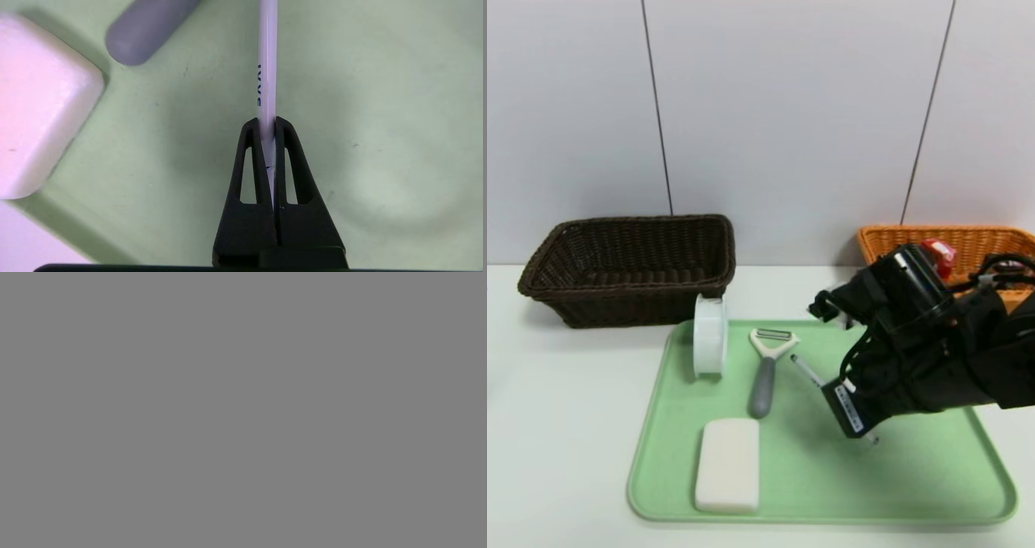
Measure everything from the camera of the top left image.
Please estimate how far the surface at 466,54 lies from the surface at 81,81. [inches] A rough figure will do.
8 in

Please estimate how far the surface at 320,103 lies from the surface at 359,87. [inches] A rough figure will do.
1 in

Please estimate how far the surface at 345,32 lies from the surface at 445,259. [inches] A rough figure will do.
6 in

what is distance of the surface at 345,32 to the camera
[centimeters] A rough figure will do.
14 cm

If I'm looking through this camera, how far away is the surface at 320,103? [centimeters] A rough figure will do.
14 cm

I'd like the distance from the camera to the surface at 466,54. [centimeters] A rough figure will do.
14 cm

